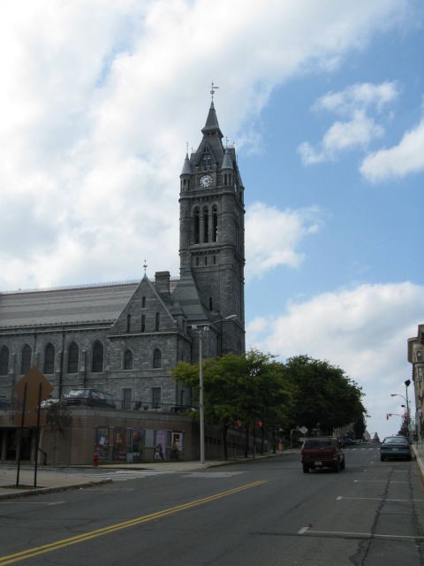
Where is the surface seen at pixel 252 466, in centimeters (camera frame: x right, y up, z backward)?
(231, -1054, -3647)

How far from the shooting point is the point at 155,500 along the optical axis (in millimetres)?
17641

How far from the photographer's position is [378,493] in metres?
19.4

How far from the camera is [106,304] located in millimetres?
72875

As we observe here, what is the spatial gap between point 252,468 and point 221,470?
2.35 meters

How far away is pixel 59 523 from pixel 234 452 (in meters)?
48.6

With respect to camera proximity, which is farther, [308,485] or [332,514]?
[308,485]

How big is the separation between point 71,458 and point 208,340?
1200 inches

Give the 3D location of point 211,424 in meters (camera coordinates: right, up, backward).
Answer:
(-0.04, -11.36, -51.16)

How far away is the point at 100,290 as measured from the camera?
3002 inches

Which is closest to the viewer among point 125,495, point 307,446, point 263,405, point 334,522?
point 334,522

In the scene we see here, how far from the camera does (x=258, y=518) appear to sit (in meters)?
13.7

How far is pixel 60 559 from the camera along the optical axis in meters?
9.39

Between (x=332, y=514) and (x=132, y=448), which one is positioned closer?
(x=332, y=514)

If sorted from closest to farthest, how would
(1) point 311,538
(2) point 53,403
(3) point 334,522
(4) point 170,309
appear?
(1) point 311,538
(3) point 334,522
(2) point 53,403
(4) point 170,309

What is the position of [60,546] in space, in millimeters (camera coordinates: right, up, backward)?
(-2496, -4330, -10453)

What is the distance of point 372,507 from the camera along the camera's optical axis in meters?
16.1

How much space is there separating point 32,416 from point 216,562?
1532 centimetres

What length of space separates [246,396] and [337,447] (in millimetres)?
16556

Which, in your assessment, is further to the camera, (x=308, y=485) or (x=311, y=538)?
(x=308, y=485)

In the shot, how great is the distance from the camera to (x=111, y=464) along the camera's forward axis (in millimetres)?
39250

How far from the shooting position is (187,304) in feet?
232

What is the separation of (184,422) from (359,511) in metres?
34.4
